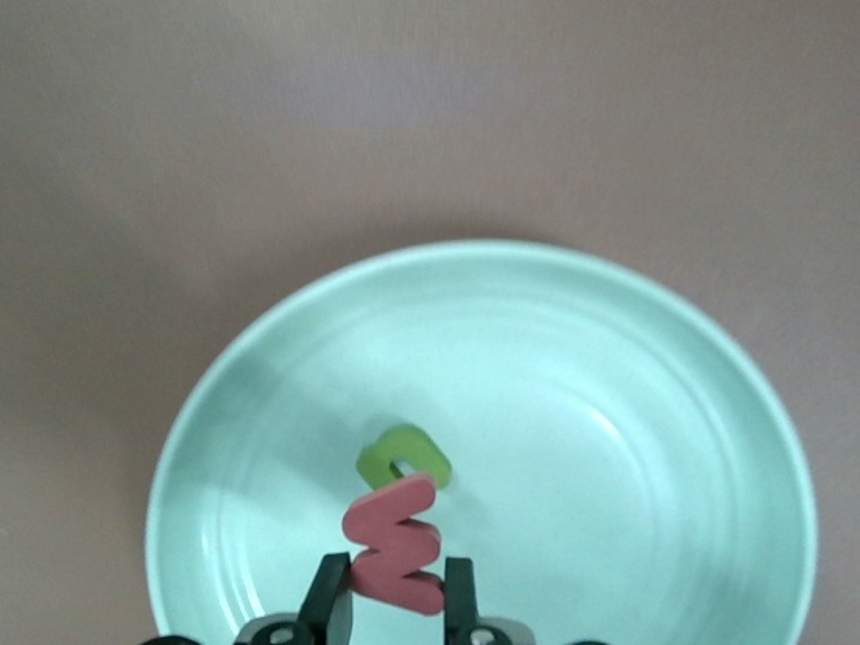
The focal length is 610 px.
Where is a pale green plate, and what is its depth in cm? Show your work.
Pixel: (628, 499)
Opposite edges: (176, 419), (813, 512)
Apparent size = sqrt((813 - 176)^2 + (512 - 419)^2) = 644 px
Actual size ≈ 18.3 cm
Distance = focal length * actual size / apparent size = 610 * 18.3 / 644 = 17.3 cm
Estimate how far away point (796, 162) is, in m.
0.175
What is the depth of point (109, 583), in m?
0.206
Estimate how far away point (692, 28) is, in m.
0.167
